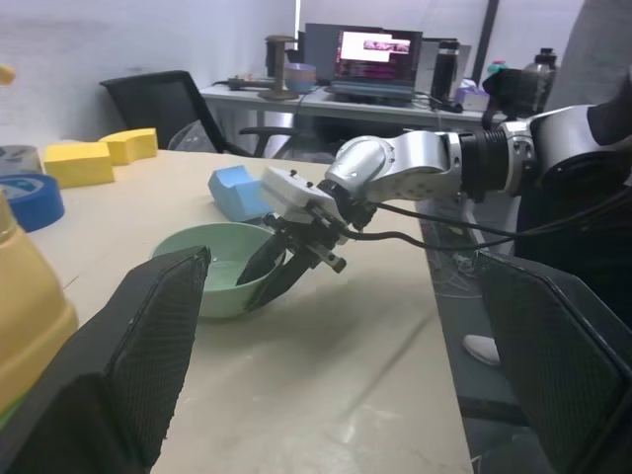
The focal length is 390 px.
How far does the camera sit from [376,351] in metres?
0.35

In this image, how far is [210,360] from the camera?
12.86 inches

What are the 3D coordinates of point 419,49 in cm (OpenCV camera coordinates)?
(39.1, -71.7, 146.4)

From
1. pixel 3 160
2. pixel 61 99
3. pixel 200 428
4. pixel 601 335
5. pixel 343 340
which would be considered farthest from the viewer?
pixel 61 99

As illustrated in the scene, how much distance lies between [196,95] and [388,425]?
1.14 metres

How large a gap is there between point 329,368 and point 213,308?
113 millimetres

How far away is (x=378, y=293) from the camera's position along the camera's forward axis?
0.42m

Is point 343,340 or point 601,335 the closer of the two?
point 601,335

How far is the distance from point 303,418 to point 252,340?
0.09 meters

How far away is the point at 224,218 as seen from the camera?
56.4 cm

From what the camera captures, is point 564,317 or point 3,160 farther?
point 3,160

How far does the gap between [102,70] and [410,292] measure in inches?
35.02

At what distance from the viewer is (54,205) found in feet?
1.71

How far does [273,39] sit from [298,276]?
1.21 metres

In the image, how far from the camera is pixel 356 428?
279mm

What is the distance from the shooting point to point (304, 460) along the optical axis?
10.11 inches

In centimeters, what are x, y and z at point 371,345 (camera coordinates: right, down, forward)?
(5.1, 9.7, 35.4)

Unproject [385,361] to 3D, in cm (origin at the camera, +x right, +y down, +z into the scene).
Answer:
(6.0, 10.7, 33.7)

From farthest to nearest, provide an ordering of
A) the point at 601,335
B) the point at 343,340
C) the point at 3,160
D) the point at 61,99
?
the point at 61,99 → the point at 3,160 → the point at 343,340 → the point at 601,335

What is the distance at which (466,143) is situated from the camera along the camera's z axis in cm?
35.3

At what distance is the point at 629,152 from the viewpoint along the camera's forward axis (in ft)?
0.93

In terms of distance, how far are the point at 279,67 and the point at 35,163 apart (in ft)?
3.15

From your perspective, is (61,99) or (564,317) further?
(61,99)
